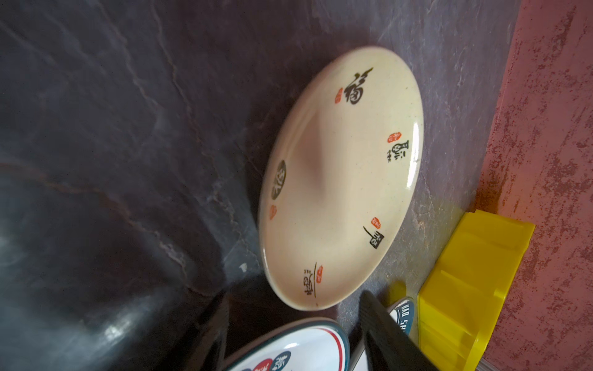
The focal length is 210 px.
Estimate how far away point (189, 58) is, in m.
0.073
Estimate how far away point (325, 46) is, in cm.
10.7
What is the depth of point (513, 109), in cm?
38.5
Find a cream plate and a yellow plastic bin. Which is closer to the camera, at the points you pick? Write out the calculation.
Cream plate: at (340, 176), depth ≈ 13.3 cm
Yellow plastic bin: at (462, 295), depth ≈ 34.0 cm
Compare the depths: 13.3 < 34.0
Closer to the camera: cream plate
